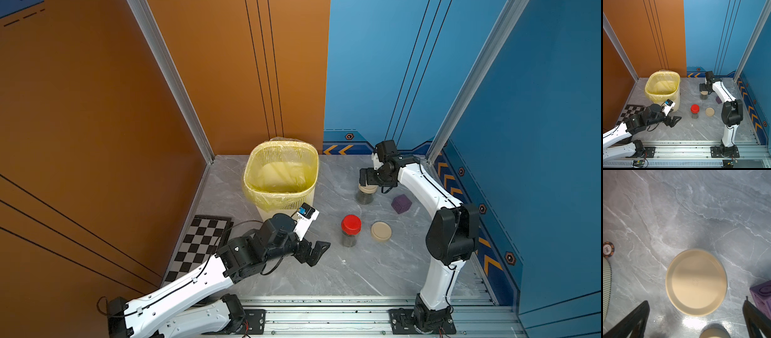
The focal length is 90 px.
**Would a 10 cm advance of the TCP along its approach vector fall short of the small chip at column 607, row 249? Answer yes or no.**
Yes

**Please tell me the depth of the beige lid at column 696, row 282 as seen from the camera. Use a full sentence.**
The camera sees the beige lid at column 696, row 282 at a depth of 12.2 cm.

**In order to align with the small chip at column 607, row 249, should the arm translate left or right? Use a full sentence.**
With respect to the fingers, the small chip at column 607, row 249 is located on the left.

